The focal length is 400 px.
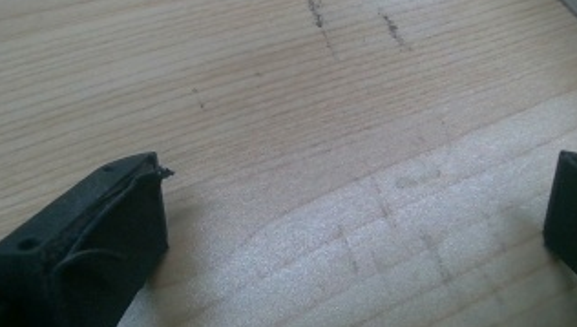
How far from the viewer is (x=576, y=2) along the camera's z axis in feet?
0.39

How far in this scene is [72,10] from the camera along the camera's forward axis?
0.14 metres

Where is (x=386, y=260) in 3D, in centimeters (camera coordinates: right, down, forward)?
(2.4, 2.3, 9.6)

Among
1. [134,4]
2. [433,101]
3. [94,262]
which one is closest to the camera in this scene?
[94,262]

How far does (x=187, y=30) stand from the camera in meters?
0.13

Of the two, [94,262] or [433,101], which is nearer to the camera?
[94,262]

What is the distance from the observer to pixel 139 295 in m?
0.10

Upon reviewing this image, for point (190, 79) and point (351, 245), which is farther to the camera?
point (190, 79)

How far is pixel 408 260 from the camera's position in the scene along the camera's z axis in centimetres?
9.5

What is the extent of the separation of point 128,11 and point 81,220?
94mm

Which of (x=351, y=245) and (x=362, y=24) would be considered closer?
(x=351, y=245)

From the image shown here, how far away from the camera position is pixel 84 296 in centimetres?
6.5

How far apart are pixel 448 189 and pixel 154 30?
10.4cm

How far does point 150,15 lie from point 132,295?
0.09 metres

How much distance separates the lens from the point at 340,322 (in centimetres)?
9.1

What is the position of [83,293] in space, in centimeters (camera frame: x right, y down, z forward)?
(-3.2, 2.0, 6.5)

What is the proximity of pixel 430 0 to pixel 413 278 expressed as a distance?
0.09m

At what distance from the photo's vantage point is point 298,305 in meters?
0.09

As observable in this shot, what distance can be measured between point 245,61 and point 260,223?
52 millimetres

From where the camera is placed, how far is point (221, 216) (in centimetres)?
10.4

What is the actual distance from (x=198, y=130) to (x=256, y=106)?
1.8cm

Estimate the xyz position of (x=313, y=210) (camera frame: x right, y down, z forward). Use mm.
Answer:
(6, 12, 102)

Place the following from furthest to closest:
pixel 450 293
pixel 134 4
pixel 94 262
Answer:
1. pixel 134 4
2. pixel 450 293
3. pixel 94 262
